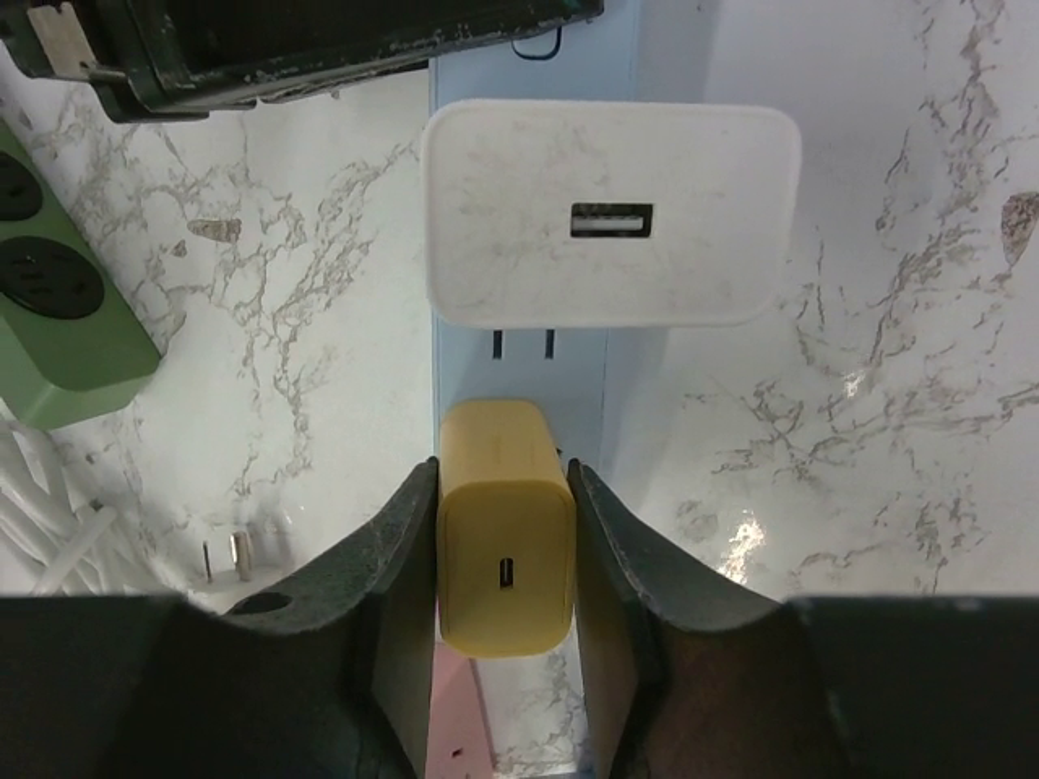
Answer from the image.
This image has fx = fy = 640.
How big is the yellow plug along its longest side? 59 millimeters
For my lab report, what is the width of the yellow plug? 26 millimeters
Tell me the distance from the viewpoint to the yellow plug. 120 millimeters
